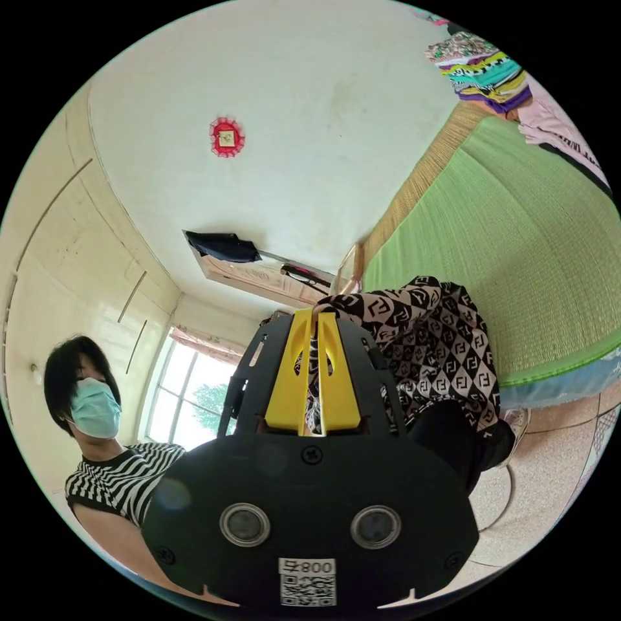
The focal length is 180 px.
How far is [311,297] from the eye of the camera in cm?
288.8

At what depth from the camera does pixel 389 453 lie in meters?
0.044

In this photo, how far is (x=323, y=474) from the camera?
4.0 centimetres

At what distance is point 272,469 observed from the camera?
4.1cm

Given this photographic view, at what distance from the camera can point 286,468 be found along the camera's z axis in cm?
4.2

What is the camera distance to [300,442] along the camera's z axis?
48 millimetres
